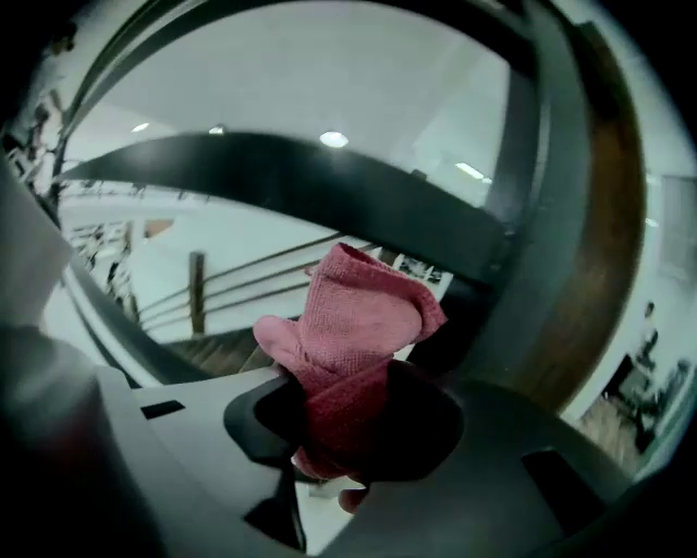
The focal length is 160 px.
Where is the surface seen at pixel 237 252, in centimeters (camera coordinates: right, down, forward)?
(-120.3, -25.9, 167.5)

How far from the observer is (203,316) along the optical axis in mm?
1860

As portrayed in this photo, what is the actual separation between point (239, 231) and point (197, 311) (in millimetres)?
1262

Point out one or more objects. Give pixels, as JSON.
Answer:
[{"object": "pink cloth", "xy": [356, 324]}, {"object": "curved handrail", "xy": [327, 187]}]

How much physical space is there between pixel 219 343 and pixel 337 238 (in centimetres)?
177.6

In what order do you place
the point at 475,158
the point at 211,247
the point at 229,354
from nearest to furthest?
the point at 229,354 < the point at 211,247 < the point at 475,158

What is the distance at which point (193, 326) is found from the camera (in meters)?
1.747

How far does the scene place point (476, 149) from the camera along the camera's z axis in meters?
2.037

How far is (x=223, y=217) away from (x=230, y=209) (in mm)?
125

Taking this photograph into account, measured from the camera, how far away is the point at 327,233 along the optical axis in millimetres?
1597

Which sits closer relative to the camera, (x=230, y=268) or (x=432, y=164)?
(x=230, y=268)

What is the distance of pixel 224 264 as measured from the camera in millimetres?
1708

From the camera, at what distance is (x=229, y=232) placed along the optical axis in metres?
1.639

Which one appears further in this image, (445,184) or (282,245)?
(445,184)

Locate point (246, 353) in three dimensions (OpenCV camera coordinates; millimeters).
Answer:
(-906, 724, 1320)

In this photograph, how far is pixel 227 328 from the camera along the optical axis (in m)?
1.855

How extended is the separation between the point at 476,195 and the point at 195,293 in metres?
4.634

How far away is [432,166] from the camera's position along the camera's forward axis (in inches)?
89.64
